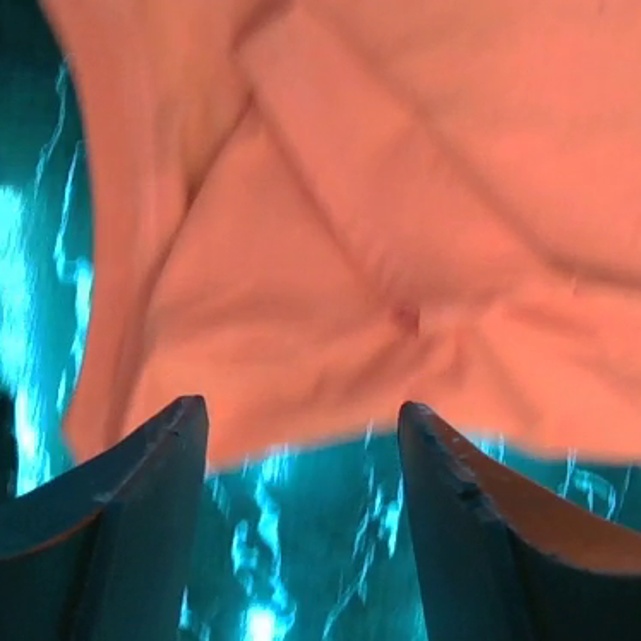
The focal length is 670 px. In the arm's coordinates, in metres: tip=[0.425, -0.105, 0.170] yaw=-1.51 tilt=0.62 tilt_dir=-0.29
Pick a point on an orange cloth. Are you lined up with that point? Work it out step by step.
Orange cloth: pixel (508, 168)
Spot straight below the gripper: (222, 276)
Error right in the picture ≈ 0.131 m
Error up in the picture ≈ 0.046 m
Picture right, in the arm's axes = (cos(yaw), sin(yaw)) = (cos(-1.51), sin(-1.51)) = (0.061, -0.998)
Picture up, in the arm's axes = (-sin(yaw), cos(yaw)) = (0.998, 0.061)
Move = error right × picture right + error up × picture up = 0.131 × (0.061, -0.998) + 0.046 × (0.998, 0.061) = (0.054, -0.128) m
Goal = tip + move = (0.425, -0.105) + (0.054, -0.128) = (0.479, -0.233) m
Length of the move = √(0.054² + (-0.128)²) = 0.139 m
Lined up (within 0.02 m)? 0.139 ≥ 0.02, so no
